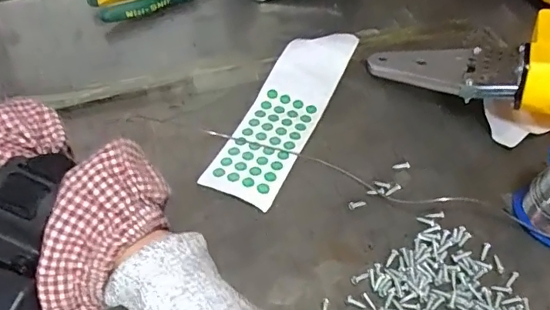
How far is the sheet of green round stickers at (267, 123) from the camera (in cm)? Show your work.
Endpoints: (334, 34), (239, 199)
True size: about 17.0 cm
Size in the image = sqrt((334 - 239)^2 + (199 - 34)^2) = 190 px
Focal length: about 490 px
Distance = focal length * true size / size in the image = 490 * 17.0 / 190 = 43.8 cm
